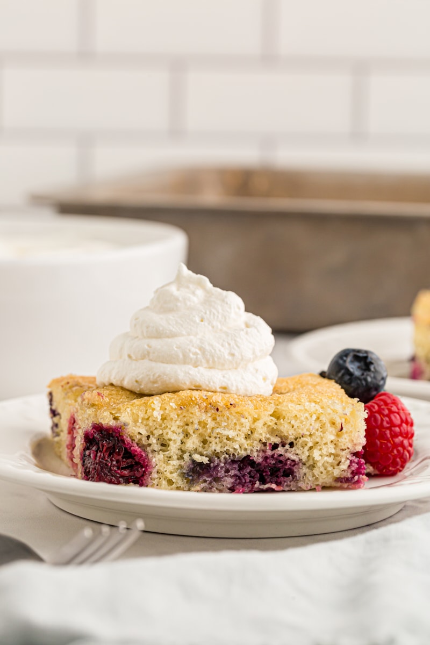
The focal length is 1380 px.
[request] Estimate the distance between the camera and the whipped cream swirl.
[reply] From the viewpoint of this photo, the whipped cream swirl is 35 cm away.
[request] Any idea how far the fresh raspberry at pixel (388,435) is from the fresh blueberry at pixel (358,373)?
[reply] The straight-line distance between the fresh raspberry at pixel (388,435) and the fresh blueberry at pixel (358,373) is 3 cm.
[request] Between the point at (115,372) and the point at (58,267), what's closest to the camera?
[reply] Between the point at (115,372) and the point at (58,267), the one closer to the camera is the point at (115,372).
[request] does the camera sit more than 50 cm from the fresh raspberry
[reply] no
